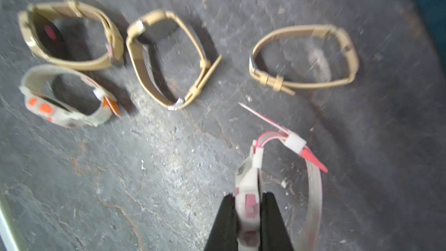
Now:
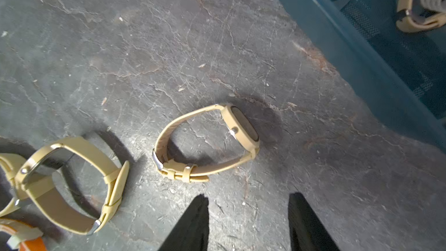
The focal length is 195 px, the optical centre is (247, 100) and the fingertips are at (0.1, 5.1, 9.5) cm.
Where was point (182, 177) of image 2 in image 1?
[275, 83]
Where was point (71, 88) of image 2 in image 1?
out of view
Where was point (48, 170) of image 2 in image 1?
[140, 42]
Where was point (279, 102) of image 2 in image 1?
[368, 51]
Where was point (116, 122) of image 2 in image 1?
[212, 21]
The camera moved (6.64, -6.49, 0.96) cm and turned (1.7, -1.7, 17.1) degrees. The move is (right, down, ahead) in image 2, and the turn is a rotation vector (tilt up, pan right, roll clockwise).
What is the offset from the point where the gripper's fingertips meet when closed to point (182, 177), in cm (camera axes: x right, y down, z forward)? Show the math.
Same point in image 1: (275, 83)
Lens distortion: small
Corrected for the turn = (275, 83) rotated by (-1.7, 1.7, -17.1) degrees = (275, 80)
Shift in y = 80 - 177 = -97 px
Pixels from centre = 80 - 100 = -20 px
Depth = (focal length · move down - pixels from centre · move ahead) / shift = (195 · (-6.49) - (-20) · 0.96) / (-97) = (-1265.55 - (-19.2)) / (-97) = -1246.35 / (-97) = 12.8 cm
Right of the camera ≈ -4.3 cm
Down from the camera ≈ 4.7 cm
From the fingertips = (right, down, depth) - fingertips = (-4.3, 4.7, 12.8) - (0.1, 5.1, 9.5) = (-4.4, -0.4, 3.3) cm
Would the fingertips close on that exact spot? no
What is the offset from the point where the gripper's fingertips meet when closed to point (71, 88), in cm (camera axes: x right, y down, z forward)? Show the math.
Same point in image 1: out of view, so can't triangulate
Estimated depth ≈ 16.5 cm
Right of the camera = (x - centre x) · depth / focal length = (71 - 247) · 16.5 / 195 = -14.9 cm
Down from the camera = (y - centre y) · depth / focal length = (88 - 100) · 16.5 / 195 = -1.0 cm
From the fingertips = (right, down, depth) - fingertips = (-14.9, -1.0, 16.5) - (0.1, 5.1, 9.5) = (-15.0, -6.1, 7.0) cm
Would the fingertips close on that exact spot? no
